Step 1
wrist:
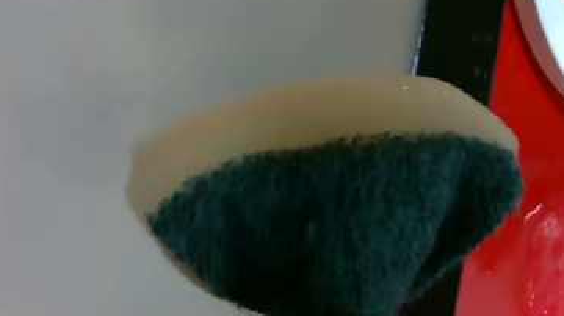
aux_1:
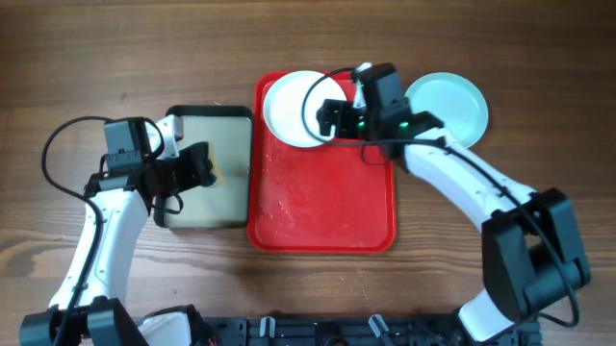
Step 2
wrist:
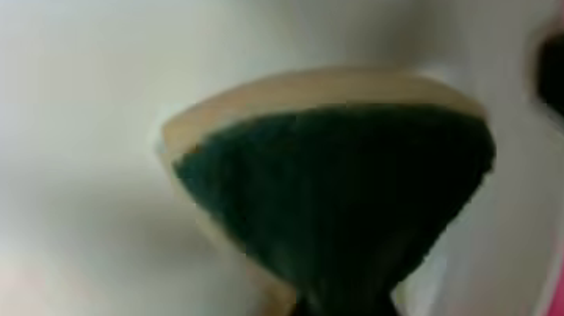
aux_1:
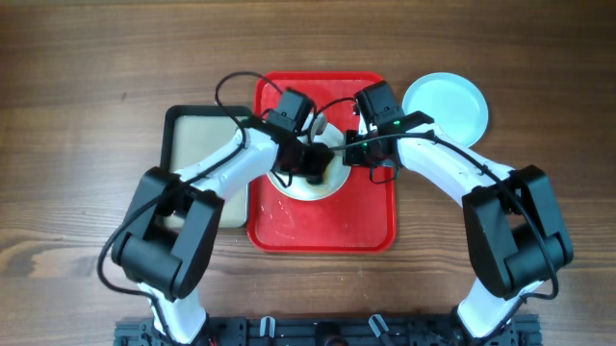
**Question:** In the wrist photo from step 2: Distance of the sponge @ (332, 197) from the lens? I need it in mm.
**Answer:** From where the picture was taken, the sponge @ (332, 197) is about 71mm away.

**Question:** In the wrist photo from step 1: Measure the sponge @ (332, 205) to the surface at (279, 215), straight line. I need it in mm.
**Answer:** The real-world distance between the sponge @ (332, 205) and the surface at (279, 215) is approximately 8mm.

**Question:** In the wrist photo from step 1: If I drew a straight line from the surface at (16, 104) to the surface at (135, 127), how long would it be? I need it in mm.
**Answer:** The distance separating the surface at (16, 104) and the surface at (135, 127) is roughly 33mm.

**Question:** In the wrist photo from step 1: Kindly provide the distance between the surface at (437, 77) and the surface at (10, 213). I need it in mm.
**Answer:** Between the surface at (437, 77) and the surface at (10, 213), the distance is 149mm.

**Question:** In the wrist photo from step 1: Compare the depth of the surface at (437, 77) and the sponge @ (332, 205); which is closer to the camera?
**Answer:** Checking the surface at (437, 77) against the sponge @ (332, 205), the one with less depth is the sponge @ (332, 205).

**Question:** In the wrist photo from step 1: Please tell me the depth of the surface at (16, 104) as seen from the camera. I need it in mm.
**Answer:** The surface at (16, 104) sits 155mm from the camera.

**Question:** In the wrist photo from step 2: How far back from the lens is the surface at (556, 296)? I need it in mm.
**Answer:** The z-distance from the camera to the surface at (556, 296) is 148mm.

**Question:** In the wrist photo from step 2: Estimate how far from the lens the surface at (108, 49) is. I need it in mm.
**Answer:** The z-distance from the camera to the surface at (108, 49) is 85mm.

